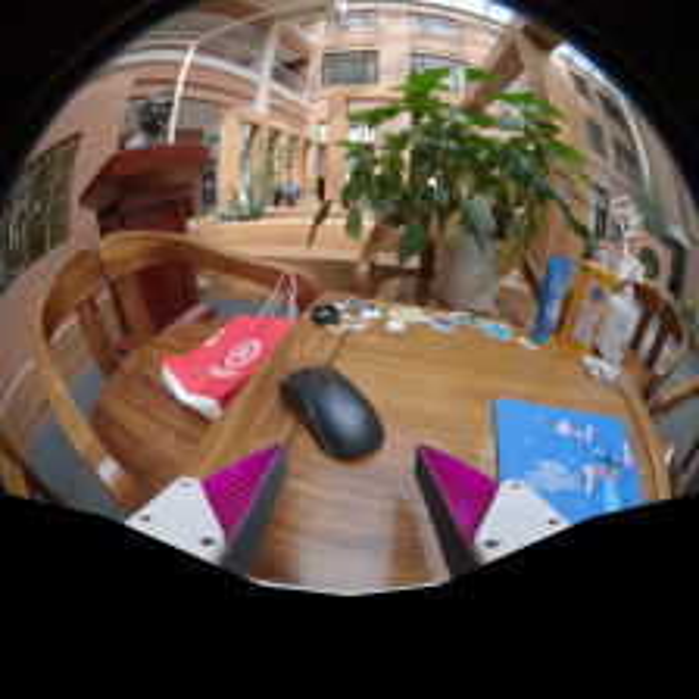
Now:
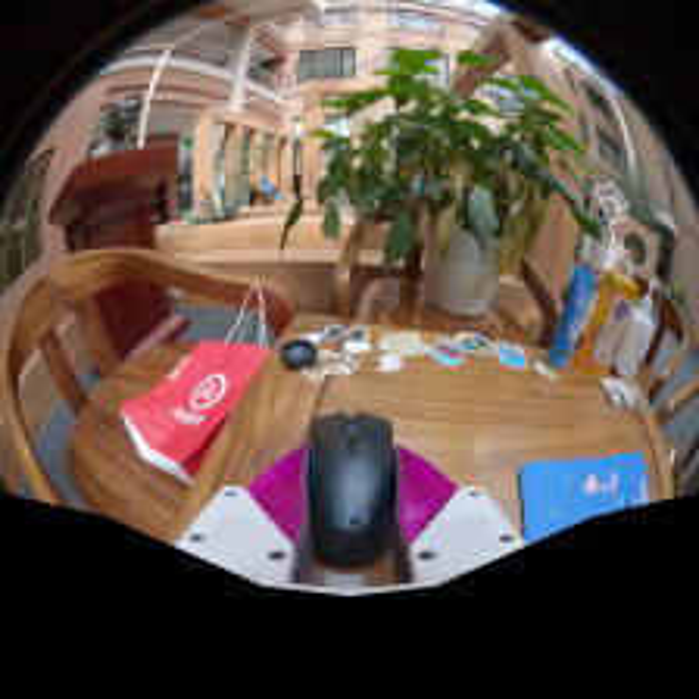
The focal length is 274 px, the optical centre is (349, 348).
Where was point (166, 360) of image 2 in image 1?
[201, 333]
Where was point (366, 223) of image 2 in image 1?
[385, 225]
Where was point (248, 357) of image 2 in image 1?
[279, 327]
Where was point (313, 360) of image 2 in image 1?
[336, 319]
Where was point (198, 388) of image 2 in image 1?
[232, 351]
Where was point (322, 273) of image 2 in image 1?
[344, 270]
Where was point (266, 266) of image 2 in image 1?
[293, 261]
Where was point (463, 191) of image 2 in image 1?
[468, 198]
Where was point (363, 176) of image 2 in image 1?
[383, 183]
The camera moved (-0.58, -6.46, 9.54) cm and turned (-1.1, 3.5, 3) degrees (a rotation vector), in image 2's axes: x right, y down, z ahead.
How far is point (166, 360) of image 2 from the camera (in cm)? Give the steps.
Match in image 1: (201, 333)
Lens distortion: too large to triangulate
Depth ≈ 59.6 cm
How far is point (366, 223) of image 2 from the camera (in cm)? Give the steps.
Match in image 1: (385, 225)
Lens distortion: too large to triangulate
Depth ≈ 84.4 cm
